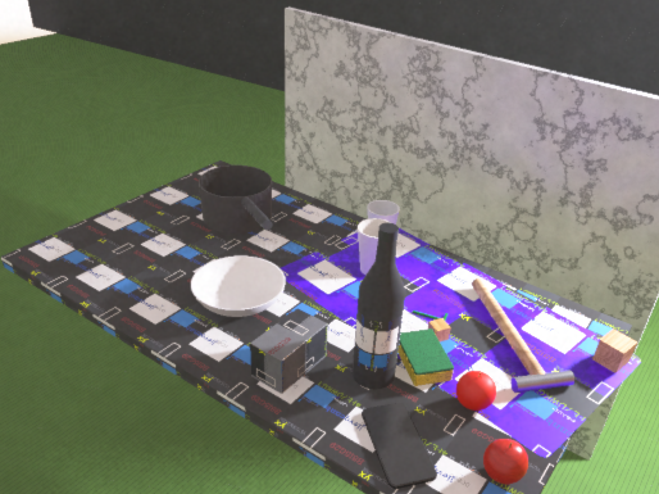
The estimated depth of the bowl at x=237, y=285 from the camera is 1.32 m.
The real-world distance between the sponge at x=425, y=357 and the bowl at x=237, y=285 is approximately 0.43 m.
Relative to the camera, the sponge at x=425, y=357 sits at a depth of 1.11 m.
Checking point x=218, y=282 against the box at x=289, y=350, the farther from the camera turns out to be point x=218, y=282.
